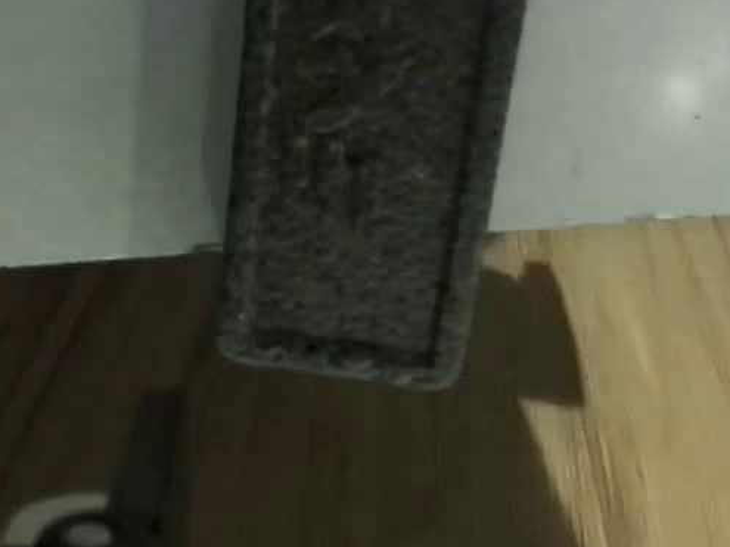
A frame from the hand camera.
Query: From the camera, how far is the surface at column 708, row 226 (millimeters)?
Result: 579 millimeters.
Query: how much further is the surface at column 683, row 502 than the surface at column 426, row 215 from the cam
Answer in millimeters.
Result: 194 millimeters.
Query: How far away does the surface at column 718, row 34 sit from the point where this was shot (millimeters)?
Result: 210 millimeters.
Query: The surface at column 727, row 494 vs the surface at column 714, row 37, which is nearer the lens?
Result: The surface at column 714, row 37.
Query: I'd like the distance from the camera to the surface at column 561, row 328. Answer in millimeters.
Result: 511 millimeters.
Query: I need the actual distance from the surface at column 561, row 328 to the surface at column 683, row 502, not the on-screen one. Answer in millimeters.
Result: 125 millimeters.
